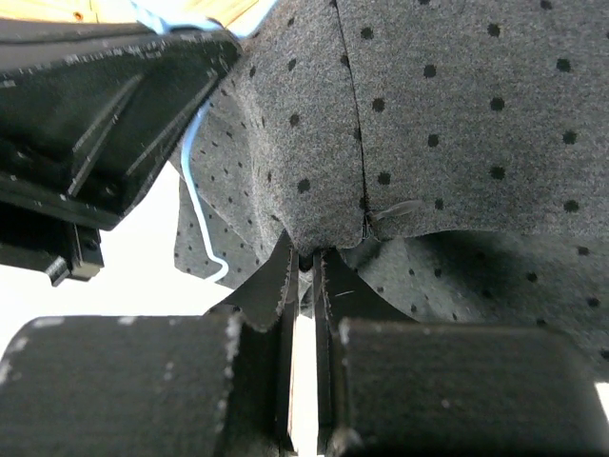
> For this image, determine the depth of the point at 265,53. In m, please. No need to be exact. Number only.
0.16
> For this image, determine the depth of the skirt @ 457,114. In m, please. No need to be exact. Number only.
0.14
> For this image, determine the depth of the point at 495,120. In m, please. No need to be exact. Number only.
0.14
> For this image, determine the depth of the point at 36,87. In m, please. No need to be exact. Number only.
0.12
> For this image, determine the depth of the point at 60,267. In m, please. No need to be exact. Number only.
0.14
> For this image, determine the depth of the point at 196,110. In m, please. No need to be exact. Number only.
0.16
